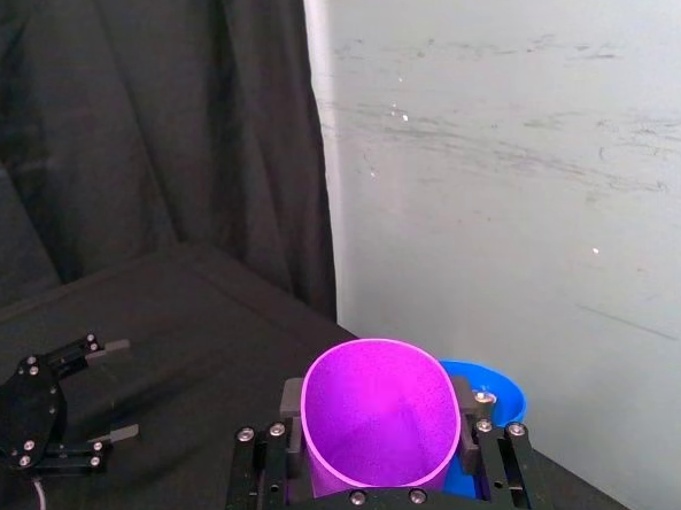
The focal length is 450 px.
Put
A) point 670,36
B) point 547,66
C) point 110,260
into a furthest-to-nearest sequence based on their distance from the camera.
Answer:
point 110,260 > point 547,66 > point 670,36

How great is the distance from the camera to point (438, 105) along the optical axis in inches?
26.43

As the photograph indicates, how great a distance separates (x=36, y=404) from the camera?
12.72 inches

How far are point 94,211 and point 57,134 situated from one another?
0.127 m

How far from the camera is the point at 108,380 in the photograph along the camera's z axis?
20.26 inches

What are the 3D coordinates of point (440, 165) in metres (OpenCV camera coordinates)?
(0.159, -0.141, 0.714)

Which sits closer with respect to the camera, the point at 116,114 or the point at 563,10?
the point at 563,10

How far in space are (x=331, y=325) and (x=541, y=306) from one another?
32.9 centimetres

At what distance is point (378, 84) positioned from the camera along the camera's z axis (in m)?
0.744

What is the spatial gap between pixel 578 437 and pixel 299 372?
50.3 centimetres

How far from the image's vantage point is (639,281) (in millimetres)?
553

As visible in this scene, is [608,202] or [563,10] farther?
[608,202]

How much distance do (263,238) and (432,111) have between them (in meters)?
0.412

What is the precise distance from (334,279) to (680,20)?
73.4 centimetres

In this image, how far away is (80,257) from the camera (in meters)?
0.734

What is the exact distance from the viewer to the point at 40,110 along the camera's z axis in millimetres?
628

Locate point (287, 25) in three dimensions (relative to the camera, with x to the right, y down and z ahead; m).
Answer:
(-0.089, -0.386, 0.751)

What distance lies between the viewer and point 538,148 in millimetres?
583

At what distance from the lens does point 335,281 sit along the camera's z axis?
40.62 inches

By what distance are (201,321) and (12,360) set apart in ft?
0.771

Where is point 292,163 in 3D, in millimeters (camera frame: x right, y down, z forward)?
(-91, -173, 855)

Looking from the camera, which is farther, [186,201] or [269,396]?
[186,201]

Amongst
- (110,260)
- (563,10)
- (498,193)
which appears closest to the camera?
(563,10)
